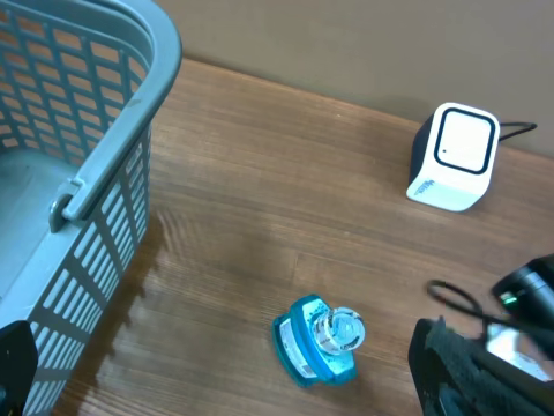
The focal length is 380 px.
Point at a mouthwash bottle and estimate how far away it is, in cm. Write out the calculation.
Position in the image: (317, 331)
Edge pixels: (316, 294), (322, 382)
Apparent span = sqrt((322 - 316)**2 + (382 - 294)**2) = 88 px
True span ~ 7.3 cm
Depth = focal length * true span / apparent span = 380 * 7.3 / 88 = 31.5 cm
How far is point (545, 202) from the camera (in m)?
0.551
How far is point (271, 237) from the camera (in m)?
0.497
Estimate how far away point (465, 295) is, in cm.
47.7
